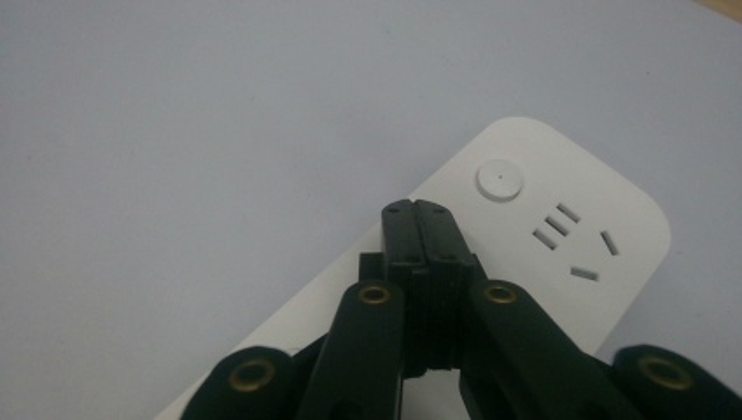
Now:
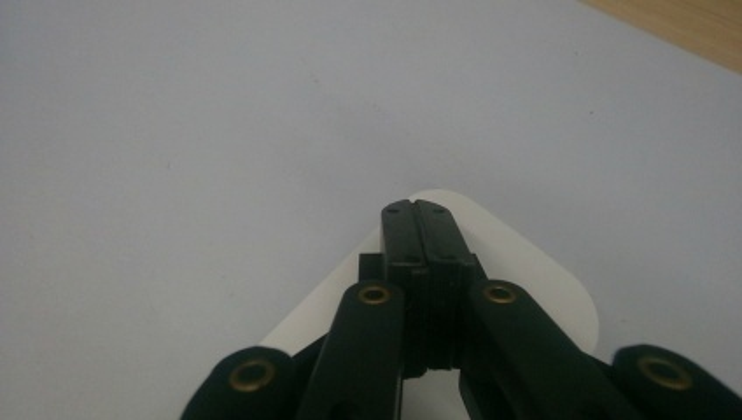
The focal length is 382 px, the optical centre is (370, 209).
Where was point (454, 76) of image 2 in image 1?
[515, 36]
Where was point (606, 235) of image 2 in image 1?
[659, 182]
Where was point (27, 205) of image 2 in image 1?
[121, 126]
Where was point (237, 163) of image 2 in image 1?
[315, 100]
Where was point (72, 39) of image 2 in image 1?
out of view
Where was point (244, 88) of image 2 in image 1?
[318, 36]
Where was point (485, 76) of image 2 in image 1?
[545, 38]
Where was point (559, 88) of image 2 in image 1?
[614, 53]
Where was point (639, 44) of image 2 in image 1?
[692, 18]
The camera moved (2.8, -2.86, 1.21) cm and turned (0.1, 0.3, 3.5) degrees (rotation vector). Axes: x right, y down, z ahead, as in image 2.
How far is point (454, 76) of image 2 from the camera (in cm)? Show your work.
Same point in image 1: (515, 36)
Lens distortion: small
With the camera's turn undone = (515, 36) rotated by (-0.1, -0.3, -3.5) degrees = (502, 29)
Parallax in x = 502 - 454 = 48 px
Pixels from centre = 502 - 370 = 132 px
Depth = (focal length × move right - pixels from centre × move ahead) / parallax = (382 × 2.8 - 132 × 1.21) / 48 = (1069.6 - 159.72) / 48 = 909.88 / 48 = 19.0 cm
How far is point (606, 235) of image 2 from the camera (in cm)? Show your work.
Same point in image 1: (659, 182)
Lens distortion: small
With the camera's turn undone = (659, 182) rotated by (-0.1, -0.3, -3.5) degrees = (654, 165)
Parallax in y = 165 - 235 = -70 px
Pixels from centre = 165 - 209 = -44 px
Depth = (focal length × move down - pixels from centre × move ahead) / parallax = (382 × (-2.86) - (-44) × 1.21) / (-70) = (-1092.52 - (-53.24)) / (-70) = -1039.28 / (-70) = 14.8 cm
